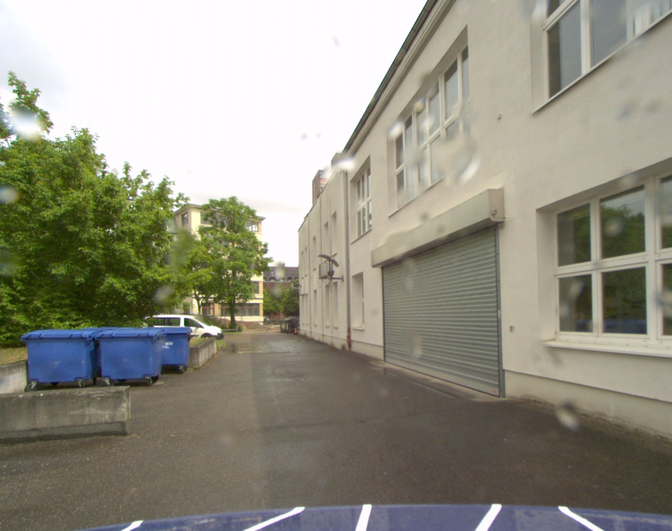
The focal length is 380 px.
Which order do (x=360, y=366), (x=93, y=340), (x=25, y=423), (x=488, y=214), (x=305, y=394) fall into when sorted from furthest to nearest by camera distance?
1. (x=360, y=366)
2. (x=93, y=340)
3. (x=305, y=394)
4. (x=488, y=214)
5. (x=25, y=423)

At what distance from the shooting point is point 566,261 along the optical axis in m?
6.69

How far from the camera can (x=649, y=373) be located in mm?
3903

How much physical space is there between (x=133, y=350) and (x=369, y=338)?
791cm

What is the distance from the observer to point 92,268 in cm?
1290

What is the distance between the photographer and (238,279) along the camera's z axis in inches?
1605

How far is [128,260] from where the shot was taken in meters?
13.6

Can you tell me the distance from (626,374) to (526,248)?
8.03 feet

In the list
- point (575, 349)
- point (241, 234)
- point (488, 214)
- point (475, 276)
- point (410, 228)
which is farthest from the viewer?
point (241, 234)

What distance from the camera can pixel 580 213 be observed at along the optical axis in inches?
214

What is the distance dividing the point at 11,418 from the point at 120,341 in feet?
15.0

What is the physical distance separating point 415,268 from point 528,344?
4646 millimetres

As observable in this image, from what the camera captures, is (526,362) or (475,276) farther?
(475,276)

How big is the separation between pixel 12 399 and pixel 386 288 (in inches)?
374

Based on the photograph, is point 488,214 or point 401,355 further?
point 401,355

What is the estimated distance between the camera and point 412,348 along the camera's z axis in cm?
1027

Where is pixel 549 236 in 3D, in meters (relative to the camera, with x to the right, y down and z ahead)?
(3.42, -0.46, 5.89)

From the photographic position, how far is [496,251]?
22.4 feet

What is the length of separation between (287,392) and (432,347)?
12.0ft

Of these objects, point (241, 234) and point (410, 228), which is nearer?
point (410, 228)

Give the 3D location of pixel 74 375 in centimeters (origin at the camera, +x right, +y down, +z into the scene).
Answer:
(-562, 242, 859)

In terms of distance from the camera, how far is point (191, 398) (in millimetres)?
8177

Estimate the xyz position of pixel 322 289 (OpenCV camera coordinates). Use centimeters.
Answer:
(-65, 146, 2246)
